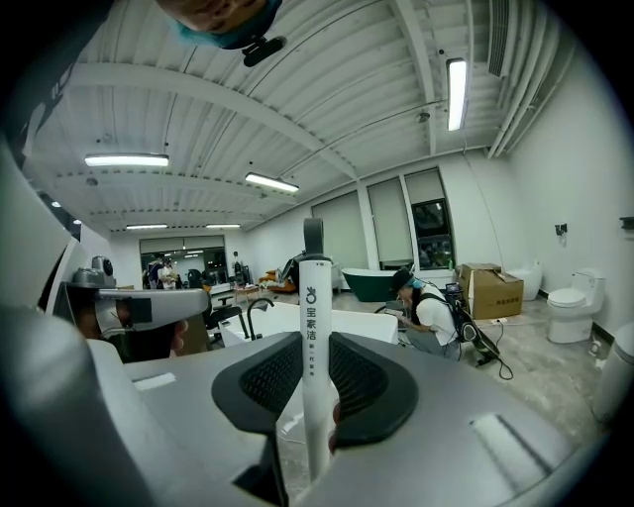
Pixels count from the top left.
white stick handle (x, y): (x=314, y=328)
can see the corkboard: NO
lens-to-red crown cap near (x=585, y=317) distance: not in frame
